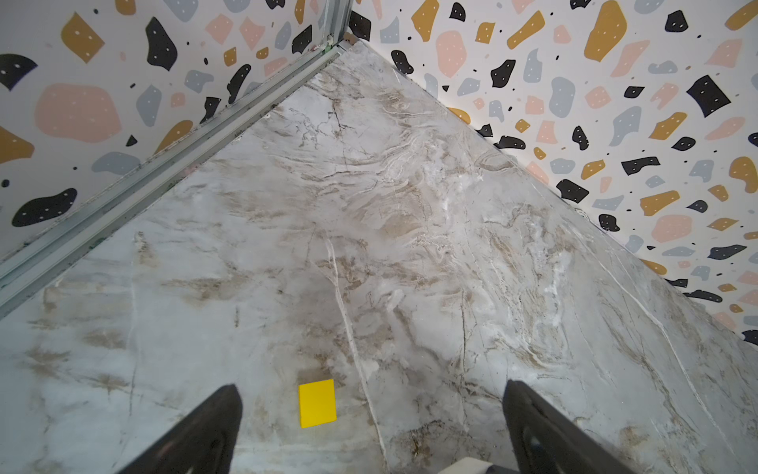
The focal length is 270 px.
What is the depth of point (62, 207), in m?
0.261
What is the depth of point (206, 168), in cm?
28.5
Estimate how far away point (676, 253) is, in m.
0.516
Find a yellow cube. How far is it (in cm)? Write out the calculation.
Location: (317, 403)
Endpoints: (299, 405), (335, 402)
Size in the image = √((335 - 299)² + (405 - 402)²) = 36 px
Physical size ≈ 3.0 cm
Distance from the camera = focal length × physical size / size in the image = 270 × 3.0 / 36 = 22.5 cm
